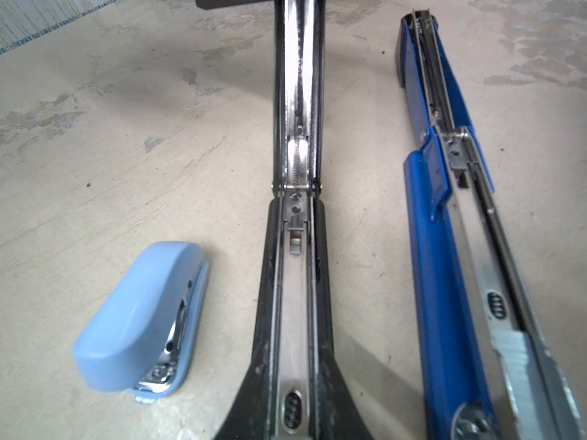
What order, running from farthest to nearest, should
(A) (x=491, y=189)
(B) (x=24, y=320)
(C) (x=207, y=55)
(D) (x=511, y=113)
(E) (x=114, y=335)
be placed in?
1. (C) (x=207, y=55)
2. (D) (x=511, y=113)
3. (B) (x=24, y=320)
4. (A) (x=491, y=189)
5. (E) (x=114, y=335)

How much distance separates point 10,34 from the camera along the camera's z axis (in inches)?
15.40

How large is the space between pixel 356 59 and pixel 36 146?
29.7 centimetres

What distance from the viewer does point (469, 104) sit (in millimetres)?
180

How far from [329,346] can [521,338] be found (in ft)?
0.200

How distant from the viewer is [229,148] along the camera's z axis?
0.611 feet

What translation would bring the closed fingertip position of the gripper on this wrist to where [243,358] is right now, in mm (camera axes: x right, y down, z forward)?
(-21, 9, 17)

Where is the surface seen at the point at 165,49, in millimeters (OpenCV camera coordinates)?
(-152, -190, 291)

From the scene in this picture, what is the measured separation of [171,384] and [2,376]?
90mm

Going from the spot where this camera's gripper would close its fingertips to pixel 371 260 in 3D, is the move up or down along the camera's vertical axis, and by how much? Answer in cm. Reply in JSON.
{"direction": "up", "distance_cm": 3.0}

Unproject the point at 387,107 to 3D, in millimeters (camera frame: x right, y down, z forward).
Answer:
(72, -80, 189)

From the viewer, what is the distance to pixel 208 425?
0.332 ft

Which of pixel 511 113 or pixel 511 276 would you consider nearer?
pixel 511 276

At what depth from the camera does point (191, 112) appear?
21.7cm

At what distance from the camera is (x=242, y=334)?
4.62 inches

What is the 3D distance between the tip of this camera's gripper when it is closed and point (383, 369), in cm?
4.1

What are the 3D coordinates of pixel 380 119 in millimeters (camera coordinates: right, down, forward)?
(65, -70, 183)

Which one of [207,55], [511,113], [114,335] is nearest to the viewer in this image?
[114,335]

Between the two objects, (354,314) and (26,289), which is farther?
(26,289)

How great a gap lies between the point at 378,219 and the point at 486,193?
0.050m

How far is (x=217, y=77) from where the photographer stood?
24.1 centimetres

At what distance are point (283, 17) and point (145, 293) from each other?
0.124 metres

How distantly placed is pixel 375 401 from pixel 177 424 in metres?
0.081

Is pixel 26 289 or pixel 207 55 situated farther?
pixel 207 55

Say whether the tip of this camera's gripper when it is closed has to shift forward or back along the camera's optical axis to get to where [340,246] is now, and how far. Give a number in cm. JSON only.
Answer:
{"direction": "forward", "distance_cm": 3.9}

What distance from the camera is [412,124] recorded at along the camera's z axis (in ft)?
0.551

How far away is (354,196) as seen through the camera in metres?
0.150
